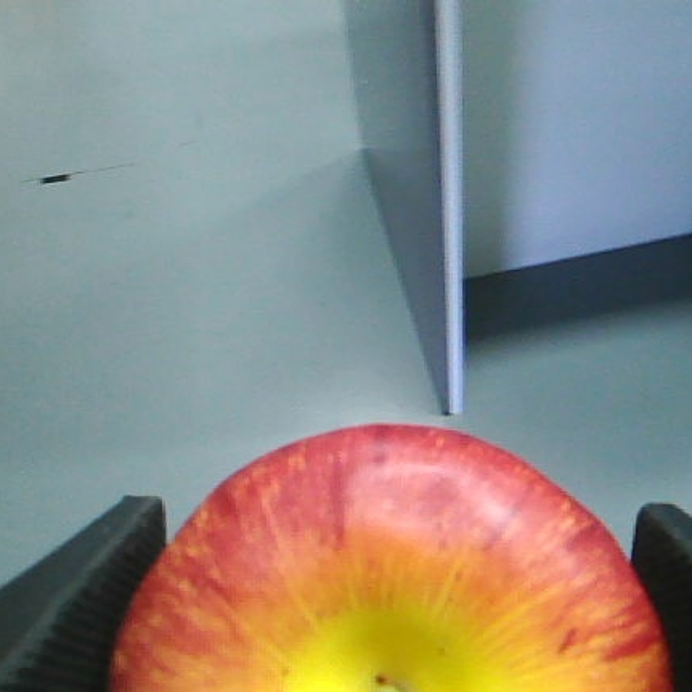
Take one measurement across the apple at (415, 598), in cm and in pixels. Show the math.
Real span ≈ 6.5 cm
Edge pixels: (134, 598), (646, 598)
Apparent span = 646 - 134 = 512 px
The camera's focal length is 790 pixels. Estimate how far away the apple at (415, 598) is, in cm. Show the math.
Depth = focal length × real span / apparent span = 790 × 6.5 / 512 = 10.0 cm
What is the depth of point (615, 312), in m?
1.56
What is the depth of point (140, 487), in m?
1.37
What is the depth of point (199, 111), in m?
2.01
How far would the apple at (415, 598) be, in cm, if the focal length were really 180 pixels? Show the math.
Depth = focal length × real span / apparent span = 180 × 6.5 / 512 = 2.3 cm
